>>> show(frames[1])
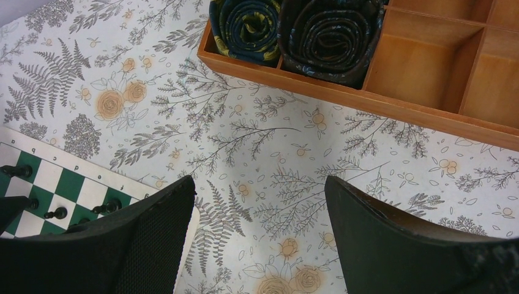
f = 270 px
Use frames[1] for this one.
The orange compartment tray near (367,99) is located 15.1 centimetres from the end effector's fingertips.
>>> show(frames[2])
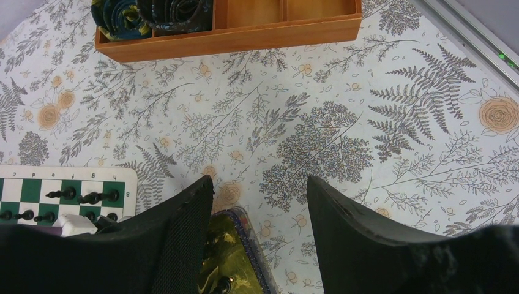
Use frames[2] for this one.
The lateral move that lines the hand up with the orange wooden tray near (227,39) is 4.4 centimetres to the left.
